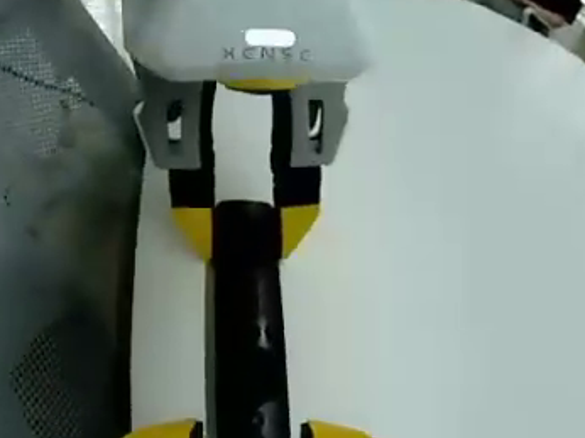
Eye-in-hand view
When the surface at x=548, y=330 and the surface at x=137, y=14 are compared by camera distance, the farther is the surface at x=548, y=330.
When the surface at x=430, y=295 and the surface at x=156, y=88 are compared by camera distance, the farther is the surface at x=430, y=295.
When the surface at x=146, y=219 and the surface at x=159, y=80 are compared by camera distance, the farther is the surface at x=146, y=219.
